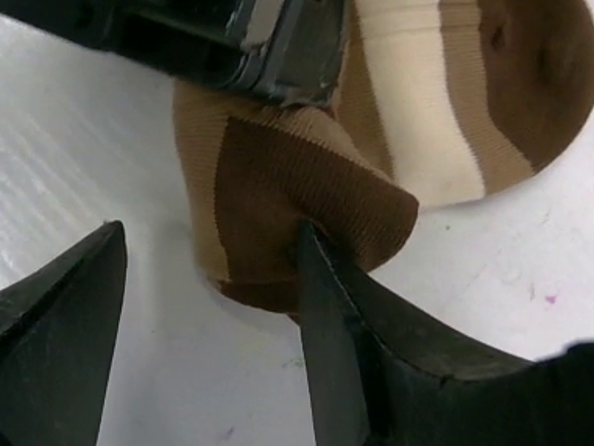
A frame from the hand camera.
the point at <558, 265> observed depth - 0.20 metres
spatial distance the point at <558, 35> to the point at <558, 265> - 0.07 metres
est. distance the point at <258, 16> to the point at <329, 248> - 0.06 metres
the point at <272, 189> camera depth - 0.14 metres
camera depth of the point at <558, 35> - 0.19 metres
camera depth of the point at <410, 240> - 0.19 metres
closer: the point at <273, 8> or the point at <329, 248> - the point at <273, 8>
